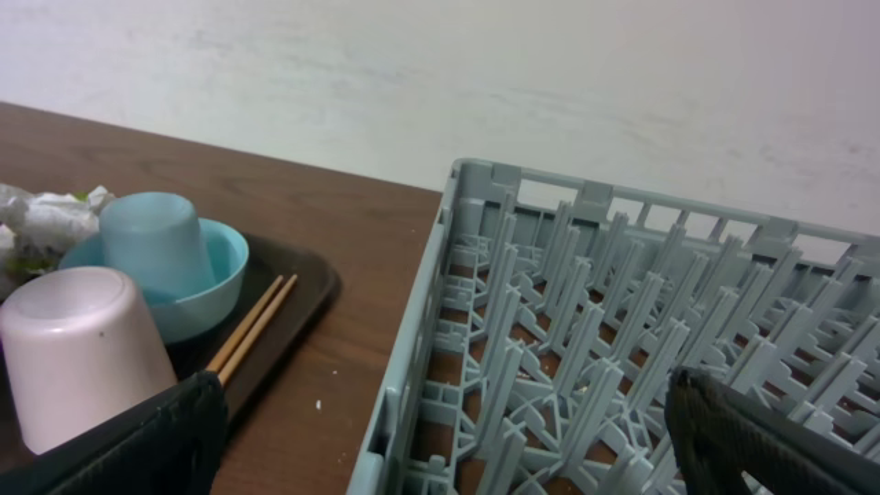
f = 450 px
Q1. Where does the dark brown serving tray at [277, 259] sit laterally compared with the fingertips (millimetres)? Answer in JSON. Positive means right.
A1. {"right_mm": -149}

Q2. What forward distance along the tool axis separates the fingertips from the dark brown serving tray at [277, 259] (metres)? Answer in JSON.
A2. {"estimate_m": 0.296}

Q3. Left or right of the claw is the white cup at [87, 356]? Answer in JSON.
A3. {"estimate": "left"}

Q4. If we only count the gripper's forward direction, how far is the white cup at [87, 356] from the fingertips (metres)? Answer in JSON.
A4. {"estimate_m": 0.095}

